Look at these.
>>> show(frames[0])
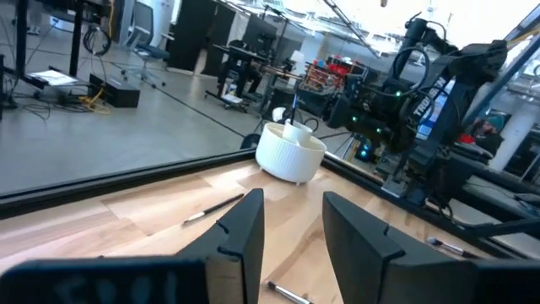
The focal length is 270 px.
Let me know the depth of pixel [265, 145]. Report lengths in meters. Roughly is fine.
0.5 m

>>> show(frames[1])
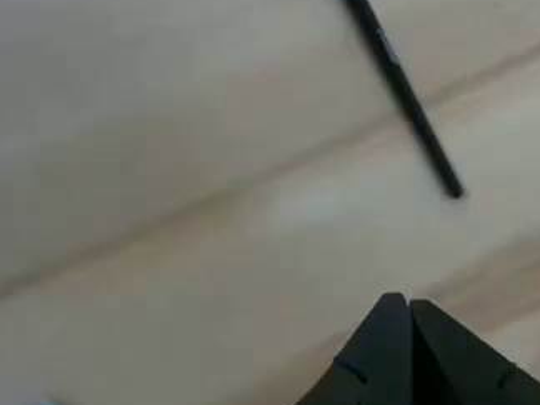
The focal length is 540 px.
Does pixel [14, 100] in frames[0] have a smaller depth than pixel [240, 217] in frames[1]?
no

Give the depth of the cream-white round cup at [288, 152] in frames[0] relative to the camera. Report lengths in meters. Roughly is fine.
0.5 m

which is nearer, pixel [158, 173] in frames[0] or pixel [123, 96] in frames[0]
pixel [158, 173] in frames[0]

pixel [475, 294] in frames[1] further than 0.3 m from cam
no

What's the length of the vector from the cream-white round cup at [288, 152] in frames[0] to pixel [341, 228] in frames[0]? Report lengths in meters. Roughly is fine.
0.4 m

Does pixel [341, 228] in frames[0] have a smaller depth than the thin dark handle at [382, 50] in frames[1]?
yes

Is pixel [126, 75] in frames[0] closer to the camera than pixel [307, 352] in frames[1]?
no

